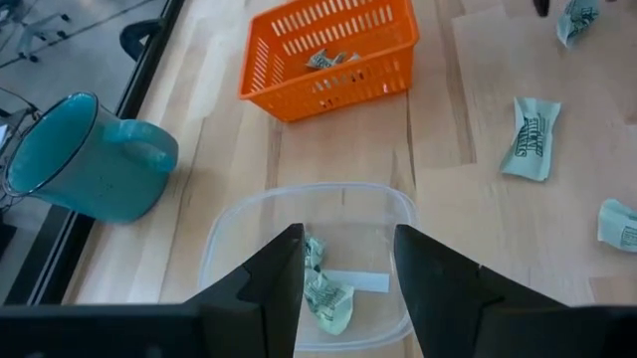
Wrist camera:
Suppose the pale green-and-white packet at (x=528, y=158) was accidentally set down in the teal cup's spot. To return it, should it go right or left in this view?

right

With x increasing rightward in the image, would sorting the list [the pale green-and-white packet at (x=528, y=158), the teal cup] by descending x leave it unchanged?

yes

